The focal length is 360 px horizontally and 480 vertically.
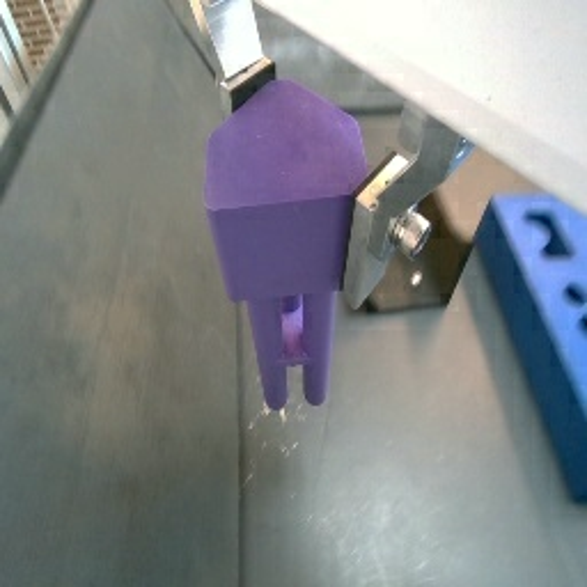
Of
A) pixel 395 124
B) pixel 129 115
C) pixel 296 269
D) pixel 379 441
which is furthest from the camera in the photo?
pixel 395 124

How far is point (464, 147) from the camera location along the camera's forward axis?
0.088m

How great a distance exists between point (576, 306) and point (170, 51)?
1.700 ft

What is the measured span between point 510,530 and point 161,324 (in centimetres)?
30.2

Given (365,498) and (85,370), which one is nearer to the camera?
(85,370)

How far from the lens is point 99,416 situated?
0.227 metres

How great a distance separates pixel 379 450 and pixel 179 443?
0.166 meters

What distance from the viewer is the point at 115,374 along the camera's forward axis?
0.805 feet

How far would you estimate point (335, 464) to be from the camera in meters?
0.302

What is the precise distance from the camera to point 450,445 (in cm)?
30.9

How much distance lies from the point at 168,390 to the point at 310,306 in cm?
15.2

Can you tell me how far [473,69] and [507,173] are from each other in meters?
0.513

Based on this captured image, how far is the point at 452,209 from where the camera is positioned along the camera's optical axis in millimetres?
452

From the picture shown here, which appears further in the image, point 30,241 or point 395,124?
point 395,124

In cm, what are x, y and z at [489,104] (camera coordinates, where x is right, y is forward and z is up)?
(3.6, 6.4, 2.5)

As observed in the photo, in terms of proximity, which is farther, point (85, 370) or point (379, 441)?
point (379, 441)

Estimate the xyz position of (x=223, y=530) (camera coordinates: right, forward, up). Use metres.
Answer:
(-0.046, 0.259, -0.130)

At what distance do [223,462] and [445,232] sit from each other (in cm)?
27.0

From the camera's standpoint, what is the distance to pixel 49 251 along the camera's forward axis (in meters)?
0.246

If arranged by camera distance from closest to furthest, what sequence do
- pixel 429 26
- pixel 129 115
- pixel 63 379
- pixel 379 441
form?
pixel 429 26 < pixel 63 379 < pixel 379 441 < pixel 129 115

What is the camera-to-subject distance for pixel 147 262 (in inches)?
12.00

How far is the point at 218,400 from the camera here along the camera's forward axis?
0.302 metres

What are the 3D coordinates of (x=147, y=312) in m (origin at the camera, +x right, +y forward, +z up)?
(-0.111, 0.284, -0.012)
